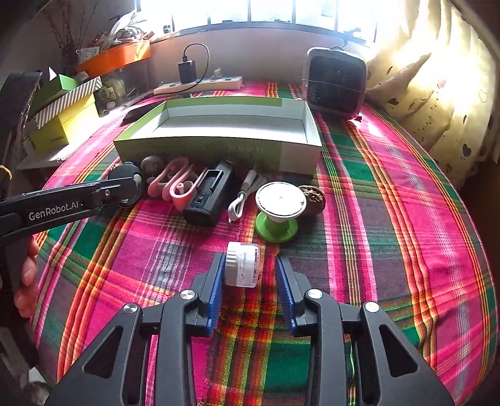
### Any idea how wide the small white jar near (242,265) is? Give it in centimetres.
I'd put it at 2.0 centimetres.

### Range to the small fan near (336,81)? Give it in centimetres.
Its depth is about 25.4 centimetres.

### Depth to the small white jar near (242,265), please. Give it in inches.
Somewhere near 4.1 inches.

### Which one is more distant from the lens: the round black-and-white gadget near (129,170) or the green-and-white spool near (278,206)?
My answer is the round black-and-white gadget.

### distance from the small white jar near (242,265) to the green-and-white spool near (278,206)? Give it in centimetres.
It comes to 4.4 centimetres.

